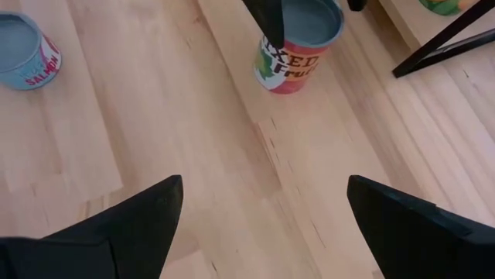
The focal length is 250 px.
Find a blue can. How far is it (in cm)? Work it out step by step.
Location: (28, 49)
Opposite edges: (30, 19), (30, 89)
Size in the image = 89 − 19 = 70 px
True size ≈ 6.4 cm
Depth = focal length × true size / size in the image = 250 × 6.4 / 70 = 22.9 cm
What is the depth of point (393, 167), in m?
0.268
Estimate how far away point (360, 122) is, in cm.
27.8
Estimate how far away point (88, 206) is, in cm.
22.4
